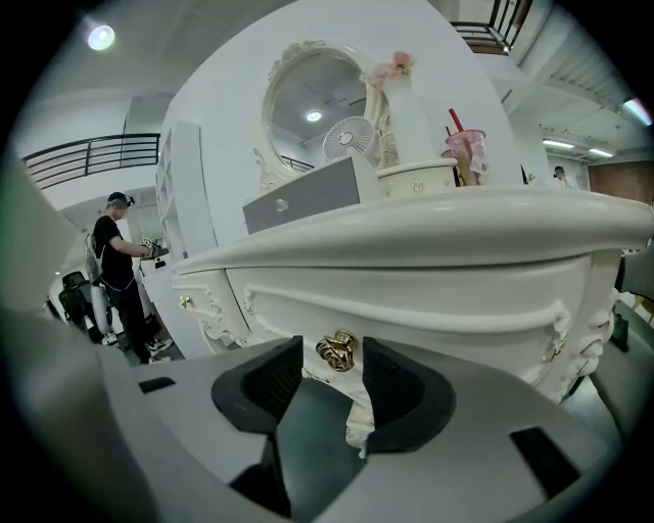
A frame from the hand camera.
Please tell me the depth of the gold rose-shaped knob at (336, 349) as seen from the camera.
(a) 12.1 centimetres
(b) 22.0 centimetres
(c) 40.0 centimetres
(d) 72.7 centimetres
a
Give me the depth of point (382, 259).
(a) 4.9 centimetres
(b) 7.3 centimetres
b
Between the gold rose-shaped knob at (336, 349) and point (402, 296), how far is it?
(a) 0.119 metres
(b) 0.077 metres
b
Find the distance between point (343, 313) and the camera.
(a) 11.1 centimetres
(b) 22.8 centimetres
a
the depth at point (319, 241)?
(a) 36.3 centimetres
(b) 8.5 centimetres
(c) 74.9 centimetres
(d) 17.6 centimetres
b
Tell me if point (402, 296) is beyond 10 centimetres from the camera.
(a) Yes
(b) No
b
